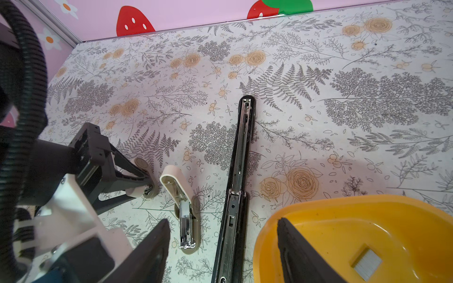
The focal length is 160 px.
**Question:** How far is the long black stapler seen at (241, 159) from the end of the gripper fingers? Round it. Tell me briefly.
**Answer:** About 13 cm straight-line.

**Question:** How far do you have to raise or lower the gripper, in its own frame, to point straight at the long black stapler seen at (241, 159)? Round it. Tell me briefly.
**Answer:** Go 3 cm down.

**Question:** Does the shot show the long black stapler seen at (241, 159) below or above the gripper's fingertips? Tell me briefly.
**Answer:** In the shot, the long black stapler seen at (241, 159) is above the gripper's fingertips.

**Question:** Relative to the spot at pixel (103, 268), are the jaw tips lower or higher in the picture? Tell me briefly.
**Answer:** The jaw tips are higher in the picture.

